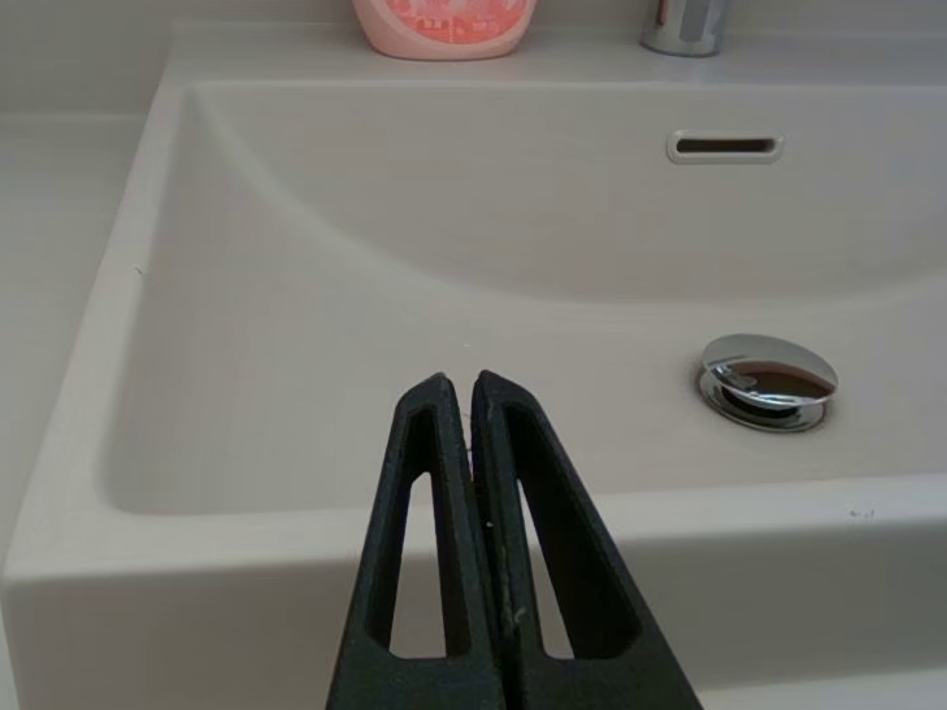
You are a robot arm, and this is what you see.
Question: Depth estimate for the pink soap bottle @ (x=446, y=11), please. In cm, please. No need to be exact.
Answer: I'd estimate 45 cm.

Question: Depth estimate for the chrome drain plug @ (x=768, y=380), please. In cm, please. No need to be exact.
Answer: I'd estimate 42 cm.

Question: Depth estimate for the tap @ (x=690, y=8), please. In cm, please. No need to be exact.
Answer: I'd estimate 48 cm.

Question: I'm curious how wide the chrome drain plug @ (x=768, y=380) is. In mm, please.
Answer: About 65 mm.

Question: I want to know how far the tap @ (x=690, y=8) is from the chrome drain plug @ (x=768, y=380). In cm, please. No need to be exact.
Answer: They're about 23 cm apart.

